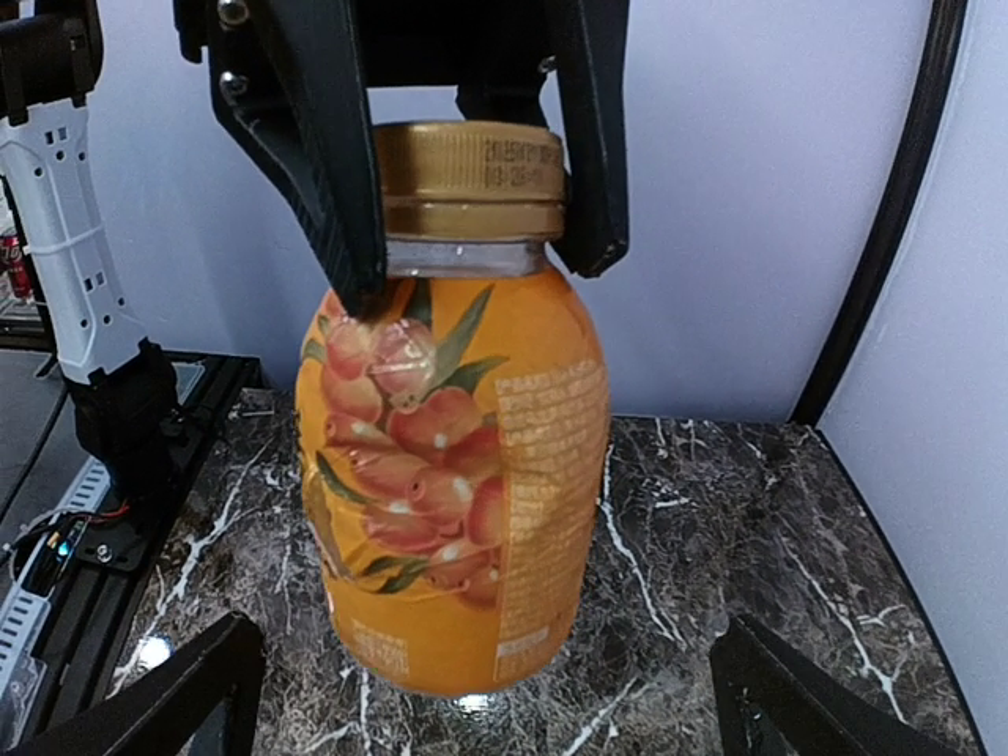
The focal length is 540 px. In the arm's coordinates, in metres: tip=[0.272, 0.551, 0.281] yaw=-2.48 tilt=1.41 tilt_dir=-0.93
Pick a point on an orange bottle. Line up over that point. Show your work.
Orange bottle: at (452, 413)
Where the gripper would land: (490, 657)
Error right in the image: about -0.011 m
Error up in the image: about 0.017 m
Image right, in the arm's axes = (cos(yaw), sin(yaw)) = (cos(-2.48), sin(-2.48)) = (-0.789, -0.614)
Image up, in the arm's axes = (-sin(yaw), cos(yaw)) = (0.614, -0.789)
Move = error right * image right + error up * image up = -0.011 * (-0.789, -0.614) + 0.017 * (0.614, -0.789) = (0.019, -0.007) m
Target = tip + move = (0.272, 0.551) + (0.019, -0.007) = (0.291, 0.544) m
Distance to move = sqrt(0.019^2 + (-0.007)^2) = 0.02025 m
Lined up to begin with (within 0.02 m)? 0.02025 >= 0.02, so no
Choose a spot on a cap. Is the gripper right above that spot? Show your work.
Cap: at (460, 180)
Where the gripper would land: (490, 657)
Error right in the image: about -0.014 m
Error up in the image: about 0.035 m
Image right, in the arm's axes = (cos(yaw), sin(yaw)) = (cos(-2.48), sin(-2.48)) = (-0.789, -0.614)
Image up, in the arm's axes = (-sin(yaw), cos(yaw)) = (0.614, -0.789)
Move = error right * image right + error up * image up = -0.014 * (-0.789, -0.614) + 0.035 * (0.614, -0.789) = (0.033, -0.019) m
Target = tip + move = (0.272, 0.551) + (0.033, -0.019) = (0.305, 0.532) m
Distance to move = sqrt(0.033^2 + (-0.019)^2) = 0.038 m
Lined up (within 0.02 m)? 0.038 >= 0.02, so no
